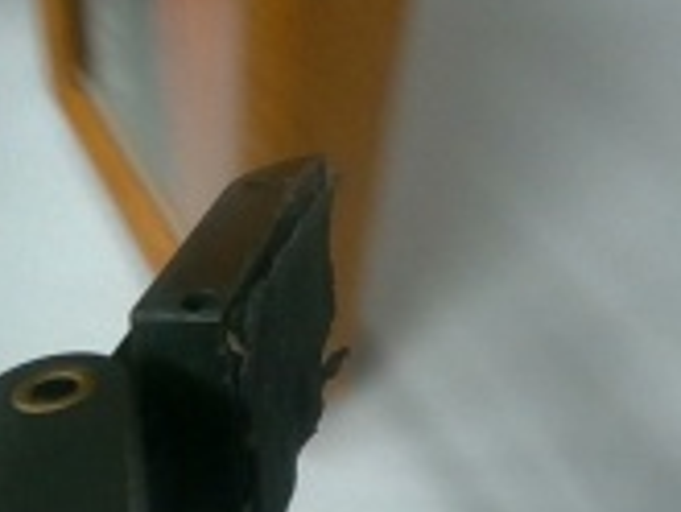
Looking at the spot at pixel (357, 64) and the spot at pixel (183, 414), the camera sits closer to the spot at pixel (183, 414).
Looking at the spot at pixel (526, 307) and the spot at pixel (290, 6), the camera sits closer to the spot at pixel (290, 6).
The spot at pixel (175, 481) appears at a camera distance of 0.077 m.
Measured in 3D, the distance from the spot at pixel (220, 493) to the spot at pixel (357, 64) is 0.077 m.
